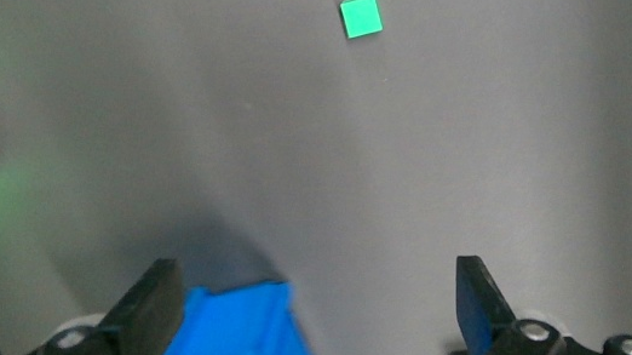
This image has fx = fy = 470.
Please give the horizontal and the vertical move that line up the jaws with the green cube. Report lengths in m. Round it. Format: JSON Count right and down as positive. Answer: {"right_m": 0.02, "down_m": -0.13}
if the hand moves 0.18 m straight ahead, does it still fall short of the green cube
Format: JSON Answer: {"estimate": true}
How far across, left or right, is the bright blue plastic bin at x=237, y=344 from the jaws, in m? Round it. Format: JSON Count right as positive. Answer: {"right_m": -0.11}
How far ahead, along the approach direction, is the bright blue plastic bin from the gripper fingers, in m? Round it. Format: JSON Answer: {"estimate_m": 0.33}
